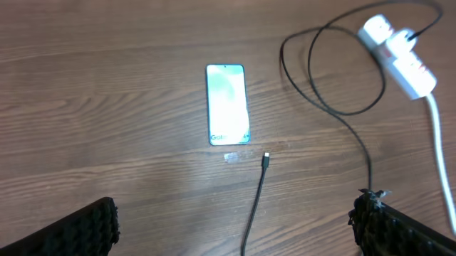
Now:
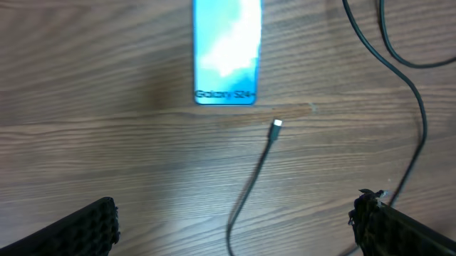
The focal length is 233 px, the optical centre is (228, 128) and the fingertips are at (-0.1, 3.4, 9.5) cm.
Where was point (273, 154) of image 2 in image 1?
[267, 179]
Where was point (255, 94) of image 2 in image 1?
[249, 135]
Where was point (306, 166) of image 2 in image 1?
[293, 188]
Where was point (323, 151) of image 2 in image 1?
[302, 175]
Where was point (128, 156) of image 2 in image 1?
[162, 186]
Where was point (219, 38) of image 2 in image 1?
[223, 104]
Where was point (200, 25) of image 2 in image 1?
[212, 97]
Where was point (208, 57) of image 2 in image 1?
[217, 115]
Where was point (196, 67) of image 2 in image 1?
[210, 121]
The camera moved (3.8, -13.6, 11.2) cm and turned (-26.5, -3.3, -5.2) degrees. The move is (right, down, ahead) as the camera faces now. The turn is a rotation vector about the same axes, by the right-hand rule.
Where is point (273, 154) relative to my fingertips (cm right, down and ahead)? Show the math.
In image 1: (267, 179)
Lens distortion: small
Corrected for the turn = (267, 179) rotated by (26.5, 3.3, 5.2) degrees = (281, 73)
Parallax in y = 73 - 154 = -81 px
Pixels from centre = 73 - 128 = -55 px
Depth = (focal length * move down - pixels from centre * move ahead) / parallax = (233 * (-13.6) - (-55) * 11.2) / (-81) = (-3168.8 - (-616)) / (-81) = -2552.8 / (-81) = 31.5 cm
Right of the camera = (x - centre x) * depth / focal length = (273 - 228) * 31.5 / 233 = 6.1 cm
Down from the camera = (y - centre y) * depth / focal length = (154 - 128) * 31.5 / 233 = 3.5 cm
From the fingertips = (right, down, depth) - fingertips = (6.1, 3.5, 31.5) - (-0.1, 3.4, 9.5) = (6.2, 0.1, 22.0) cm
Between the fingers? no
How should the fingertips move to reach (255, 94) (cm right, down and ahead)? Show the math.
In image 1: (249, 135)
Lens distortion: small
Corrected for the turn = (249, 135) rotated by (26.5, 3.3, 5.2) degrees = (270, 23)
Parallax in y = 23 - 94 = -71 px
Pixels from centre = 23 - 128 = -105 px
Depth = (focal length * move down - pixels from centre * move ahead) / parallax = (233 * (-13.6) - (-105) * 11.2) / (-71) = (-3168.8 - (-1176)) / (-71) = -1992.8 / (-71) = 28.1 cm
Right of the camera = (x - centre x) * depth / focal length = (255 - 228) * 28.1 / 233 = 3.3 cm
Down from the camera = (y - centre y) * depth / focal length = (94 - 128) * 28.1 / 233 = -4.1 cm
From the fingertips = (right, down, depth) - fingertips = (3.3, -4.1, 28.1) - (-0.1, 3.4, 9.5) = (3.4, -7.5, 18.6) cm
Between the fingers? no
